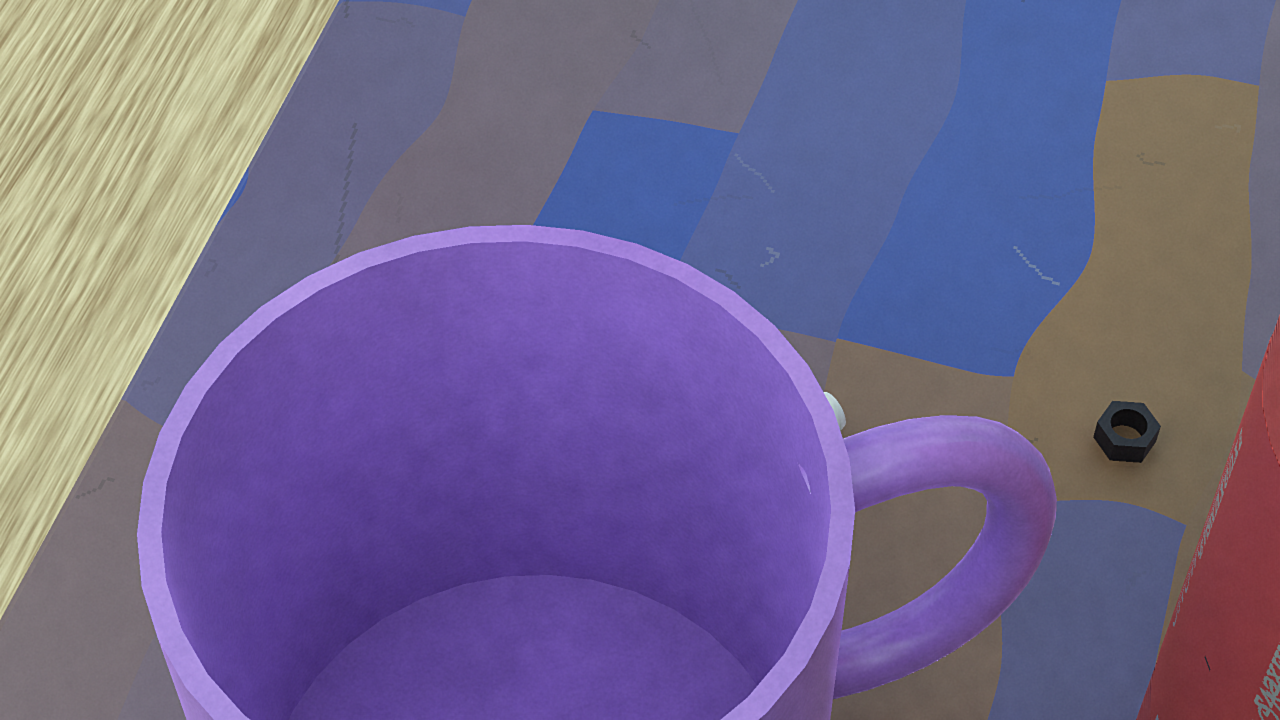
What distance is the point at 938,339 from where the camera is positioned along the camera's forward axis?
41.3 centimetres

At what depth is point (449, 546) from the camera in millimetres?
367

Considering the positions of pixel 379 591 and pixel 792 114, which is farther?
pixel 792 114

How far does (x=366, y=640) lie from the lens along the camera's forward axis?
1.217 ft

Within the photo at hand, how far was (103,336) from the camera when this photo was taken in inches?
52.31

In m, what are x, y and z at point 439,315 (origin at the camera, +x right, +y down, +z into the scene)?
(-0.029, -0.006, 0.320)

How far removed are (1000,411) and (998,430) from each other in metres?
0.096

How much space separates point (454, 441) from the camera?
34.5 cm

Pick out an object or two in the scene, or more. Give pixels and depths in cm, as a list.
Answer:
- mug (543, 500): 36.0 cm

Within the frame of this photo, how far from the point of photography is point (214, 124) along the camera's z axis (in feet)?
4.697

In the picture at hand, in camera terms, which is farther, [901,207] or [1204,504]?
[901,207]

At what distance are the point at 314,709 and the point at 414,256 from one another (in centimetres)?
9.2

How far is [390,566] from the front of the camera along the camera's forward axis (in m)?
0.363

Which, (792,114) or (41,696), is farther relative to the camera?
(792,114)

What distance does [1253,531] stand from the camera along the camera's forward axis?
0.878 feet

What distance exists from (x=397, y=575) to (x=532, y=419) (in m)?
0.042

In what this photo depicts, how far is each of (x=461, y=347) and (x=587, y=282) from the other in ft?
0.080

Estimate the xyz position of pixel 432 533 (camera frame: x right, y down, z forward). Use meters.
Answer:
(-0.033, 0.028, 0.362)
